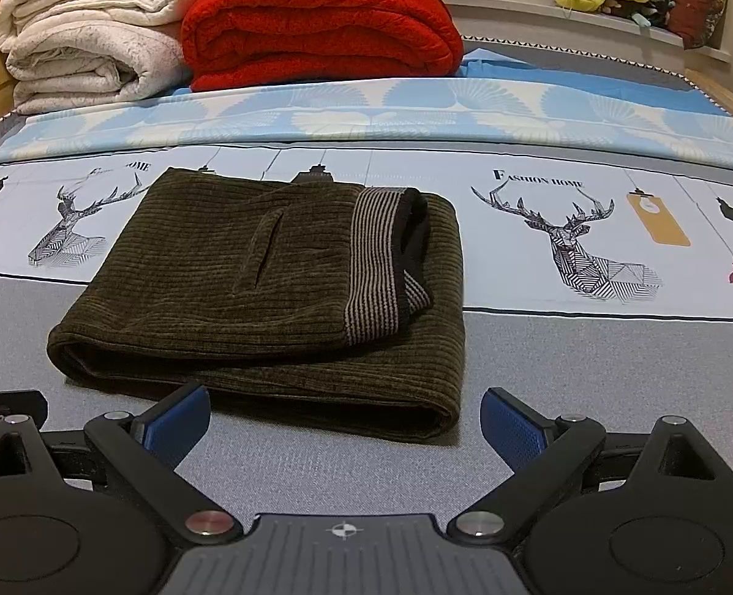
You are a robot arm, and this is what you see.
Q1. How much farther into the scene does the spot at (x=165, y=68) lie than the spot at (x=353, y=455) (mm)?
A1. 525

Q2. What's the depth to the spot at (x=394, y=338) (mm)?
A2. 308

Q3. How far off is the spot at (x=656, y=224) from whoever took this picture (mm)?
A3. 477

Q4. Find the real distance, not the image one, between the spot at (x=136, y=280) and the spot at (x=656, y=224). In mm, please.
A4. 569

